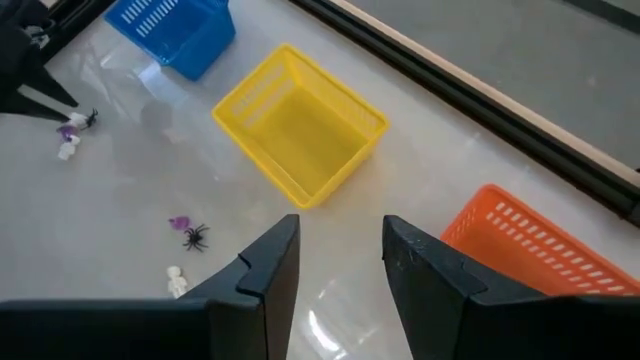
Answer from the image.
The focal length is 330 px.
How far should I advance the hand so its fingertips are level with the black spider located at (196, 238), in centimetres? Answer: 21.7
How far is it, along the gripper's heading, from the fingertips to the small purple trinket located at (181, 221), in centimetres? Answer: 23.3
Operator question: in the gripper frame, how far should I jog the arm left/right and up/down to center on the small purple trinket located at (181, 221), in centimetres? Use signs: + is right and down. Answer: [-16.6, 12.0]
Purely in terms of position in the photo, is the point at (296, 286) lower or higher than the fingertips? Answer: lower
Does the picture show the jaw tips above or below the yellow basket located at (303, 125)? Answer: below
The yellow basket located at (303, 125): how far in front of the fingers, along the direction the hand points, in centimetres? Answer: 27.1
